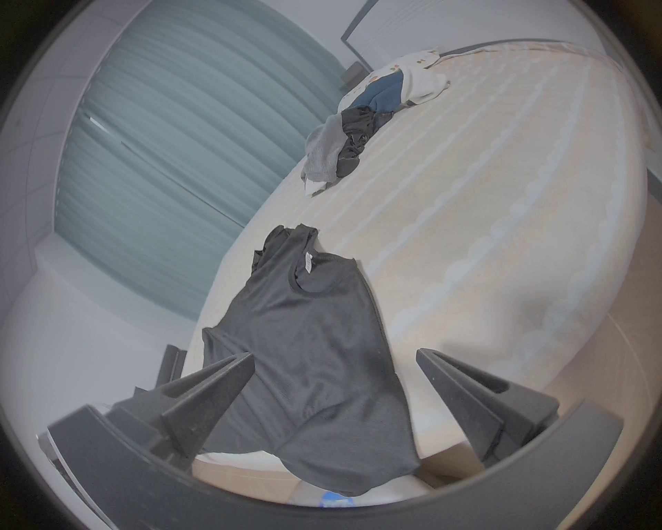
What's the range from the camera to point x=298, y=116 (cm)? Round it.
120 centimetres

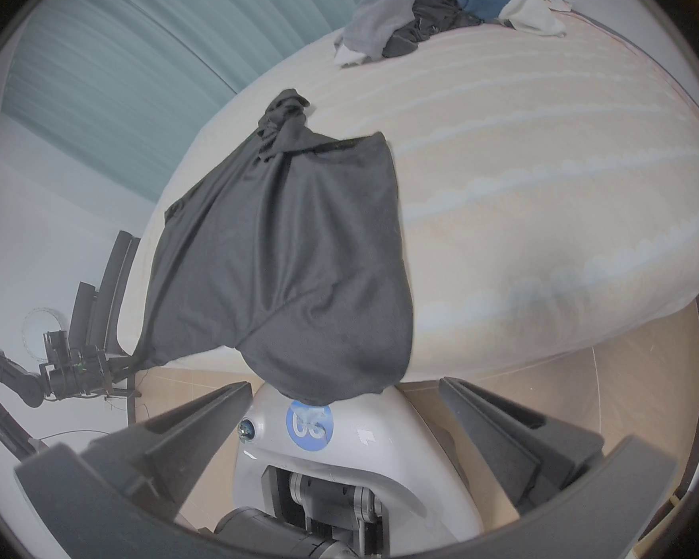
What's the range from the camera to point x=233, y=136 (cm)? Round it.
43 centimetres

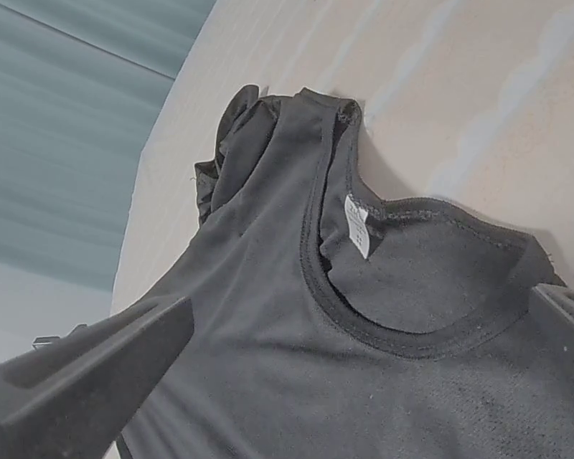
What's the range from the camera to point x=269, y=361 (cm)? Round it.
25 centimetres

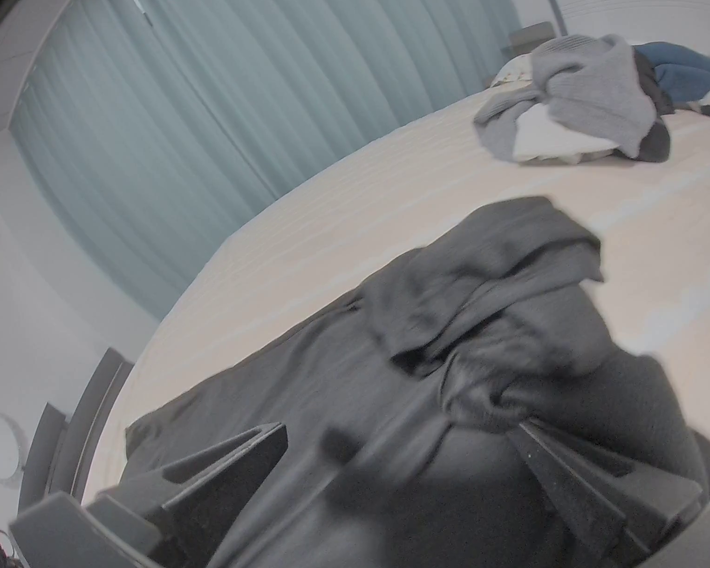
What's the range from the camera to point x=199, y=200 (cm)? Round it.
135 centimetres

